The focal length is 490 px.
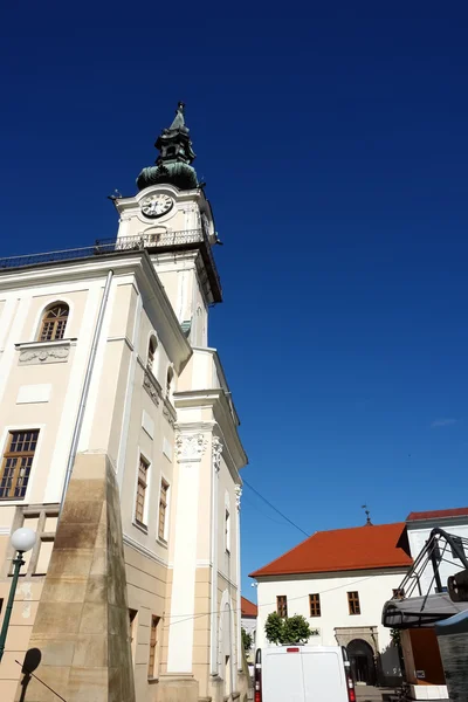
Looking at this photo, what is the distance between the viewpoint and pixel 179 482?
662 inches

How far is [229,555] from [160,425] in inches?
290

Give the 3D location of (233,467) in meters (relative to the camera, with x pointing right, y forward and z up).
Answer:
(-0.03, 22.11, -5.26)

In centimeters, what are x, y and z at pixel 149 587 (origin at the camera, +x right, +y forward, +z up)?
(-235, 1356, -656)

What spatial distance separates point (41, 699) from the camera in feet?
27.1

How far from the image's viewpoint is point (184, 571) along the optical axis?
601 inches

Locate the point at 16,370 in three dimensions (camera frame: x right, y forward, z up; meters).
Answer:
(-6.10, 13.77, -0.54)

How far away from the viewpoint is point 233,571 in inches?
795

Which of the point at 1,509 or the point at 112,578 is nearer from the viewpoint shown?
the point at 112,578

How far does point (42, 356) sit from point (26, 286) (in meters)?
3.26

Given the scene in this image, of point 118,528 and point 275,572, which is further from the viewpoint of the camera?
point 275,572

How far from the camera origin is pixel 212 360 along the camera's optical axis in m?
19.3

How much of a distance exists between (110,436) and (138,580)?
4.08 m

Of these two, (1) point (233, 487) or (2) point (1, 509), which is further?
(1) point (233, 487)

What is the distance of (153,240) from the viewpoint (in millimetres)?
25656

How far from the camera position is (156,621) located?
46.3 feet

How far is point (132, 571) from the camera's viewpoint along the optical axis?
12391mm

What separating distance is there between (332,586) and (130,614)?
3035cm

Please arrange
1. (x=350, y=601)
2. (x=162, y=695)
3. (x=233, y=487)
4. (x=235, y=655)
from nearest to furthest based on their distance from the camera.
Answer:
(x=162, y=695) < (x=235, y=655) < (x=233, y=487) < (x=350, y=601)

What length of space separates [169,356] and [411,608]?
10.9 m

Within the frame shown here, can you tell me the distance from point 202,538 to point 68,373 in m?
6.88

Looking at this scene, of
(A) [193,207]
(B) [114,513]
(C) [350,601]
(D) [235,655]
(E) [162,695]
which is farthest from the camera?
(C) [350,601]

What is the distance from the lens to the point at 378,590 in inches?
1458
